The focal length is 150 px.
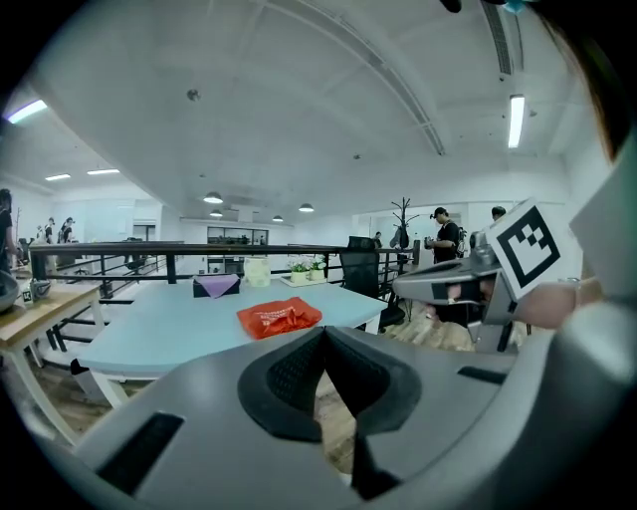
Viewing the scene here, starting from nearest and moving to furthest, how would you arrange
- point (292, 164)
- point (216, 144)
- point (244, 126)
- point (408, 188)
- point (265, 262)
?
1. point (265, 262)
2. point (244, 126)
3. point (216, 144)
4. point (408, 188)
5. point (292, 164)

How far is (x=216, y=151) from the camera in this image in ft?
9.77

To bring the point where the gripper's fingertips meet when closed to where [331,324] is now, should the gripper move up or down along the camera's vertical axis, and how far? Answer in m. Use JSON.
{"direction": "down", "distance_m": 0.211}

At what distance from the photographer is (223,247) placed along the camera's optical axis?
101.4 centimetres

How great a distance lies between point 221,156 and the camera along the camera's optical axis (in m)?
3.20

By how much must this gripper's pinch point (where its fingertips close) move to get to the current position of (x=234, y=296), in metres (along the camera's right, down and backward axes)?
(-0.460, 0.174, -0.608)

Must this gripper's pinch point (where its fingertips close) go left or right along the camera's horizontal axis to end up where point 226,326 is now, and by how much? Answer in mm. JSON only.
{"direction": "left", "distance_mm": 331}

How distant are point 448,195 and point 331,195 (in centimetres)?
359.9

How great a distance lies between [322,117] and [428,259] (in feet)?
13.79

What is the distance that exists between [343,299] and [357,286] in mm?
831

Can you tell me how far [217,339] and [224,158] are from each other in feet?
15.42

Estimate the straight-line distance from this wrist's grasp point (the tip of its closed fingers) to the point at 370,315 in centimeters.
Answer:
64.6

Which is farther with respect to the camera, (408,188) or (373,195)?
(373,195)

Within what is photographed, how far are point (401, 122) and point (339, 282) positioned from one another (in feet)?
10.87

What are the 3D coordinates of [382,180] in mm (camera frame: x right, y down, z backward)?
(1819, -2114, -3946)

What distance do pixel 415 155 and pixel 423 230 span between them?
2.06m

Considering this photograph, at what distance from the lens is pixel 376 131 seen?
8.684 ft

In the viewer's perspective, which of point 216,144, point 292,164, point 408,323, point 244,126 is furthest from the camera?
point 292,164

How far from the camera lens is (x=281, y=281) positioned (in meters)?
1.11

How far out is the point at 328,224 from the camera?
5.74 m

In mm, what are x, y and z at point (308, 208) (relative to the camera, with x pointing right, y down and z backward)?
(-435, -1631, -5336)

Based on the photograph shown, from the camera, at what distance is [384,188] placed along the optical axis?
156.69 inches

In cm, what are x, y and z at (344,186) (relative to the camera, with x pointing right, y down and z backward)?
(82.8, -222.8, -474.7)

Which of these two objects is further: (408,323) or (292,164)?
(292,164)

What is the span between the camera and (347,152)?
3.51m

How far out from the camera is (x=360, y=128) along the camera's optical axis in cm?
262.8

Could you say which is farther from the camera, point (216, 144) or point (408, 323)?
point (216, 144)
